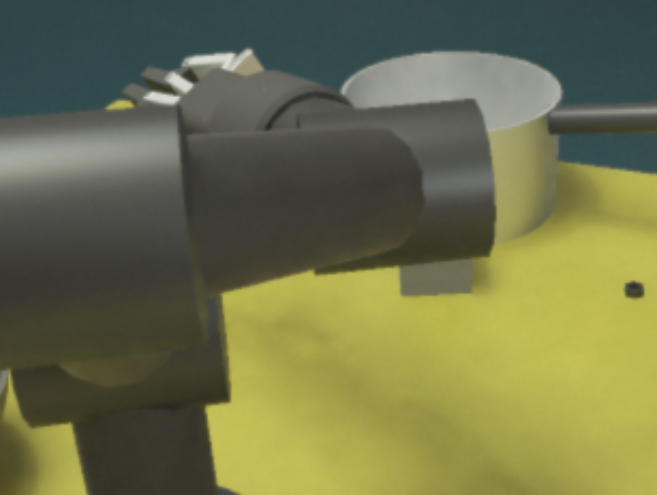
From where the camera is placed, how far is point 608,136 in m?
2.723

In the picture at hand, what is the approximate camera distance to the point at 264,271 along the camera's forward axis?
0.448 metres

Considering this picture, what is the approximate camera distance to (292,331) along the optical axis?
2.691ft

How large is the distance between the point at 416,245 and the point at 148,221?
22.1cm

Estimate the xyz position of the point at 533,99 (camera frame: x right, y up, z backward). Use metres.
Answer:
(0.167, 0.121, -0.974)

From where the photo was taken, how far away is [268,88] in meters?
0.626

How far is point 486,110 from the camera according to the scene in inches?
39.91

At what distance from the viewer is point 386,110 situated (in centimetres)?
56.2

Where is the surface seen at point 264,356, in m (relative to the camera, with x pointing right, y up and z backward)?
(-0.041, -0.071, -0.796)

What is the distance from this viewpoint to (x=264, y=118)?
612mm

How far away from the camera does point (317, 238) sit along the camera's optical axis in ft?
1.536

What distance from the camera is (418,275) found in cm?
83.9

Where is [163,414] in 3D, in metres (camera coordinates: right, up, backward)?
(-0.070, -0.072, -0.528)
